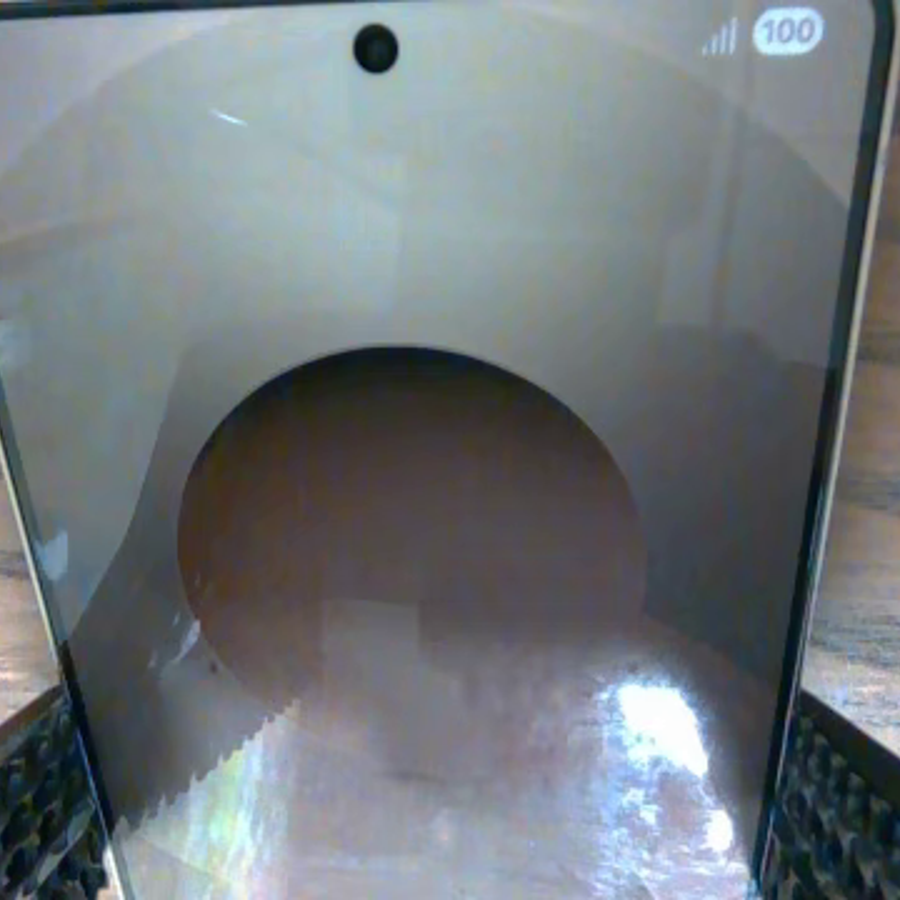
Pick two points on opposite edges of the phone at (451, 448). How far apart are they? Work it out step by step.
Real span ~ 7.8 cm
Opposite edges: (1, 448), (836, 448)
Span in the image = 836 - 1 = 835 px
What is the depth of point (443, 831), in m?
0.091
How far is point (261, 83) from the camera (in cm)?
6.3
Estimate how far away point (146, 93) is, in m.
0.064
